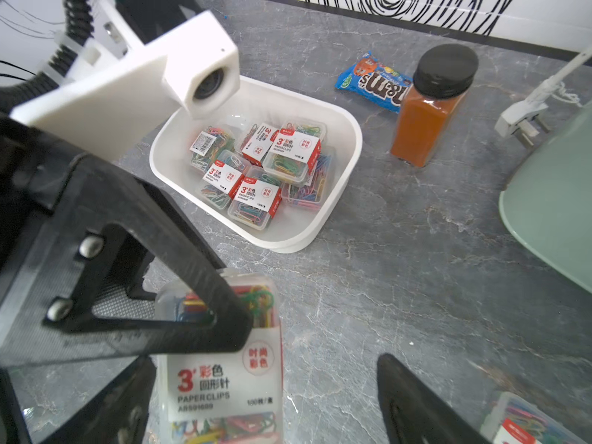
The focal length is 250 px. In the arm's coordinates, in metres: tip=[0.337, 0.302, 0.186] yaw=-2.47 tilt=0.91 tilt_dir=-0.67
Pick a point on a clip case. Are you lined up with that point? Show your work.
Clip case: at (226, 384)
Where the gripper would land if lowered straight down: (272, 361)
Offset right in the image ≈ -0.019 m
Offset up in the image ≈ -0.008 m
Image right, in the arm's axes = (cos(yaw), sin(yaw)) = (cos(-2.47), sin(-2.47)) = (-0.783, -0.622)
Image up, in the arm's axes = (-sin(yaw), cos(yaw)) = (0.622, -0.783)
Move = offset right × image right + offset up × image up = -0.019 × (-0.783, -0.622) + (-0.008) × (0.622, -0.783) = (0.010, 0.018) m
Target = tip + move = (0.337, 0.302) + (0.010, 0.018) = (0.347, 0.320) m
Length of the move = √(0.010² + 0.018²) = 0.021 m
Lined up (within 0.02 m)? 0.021 ≥ 0.02, so no
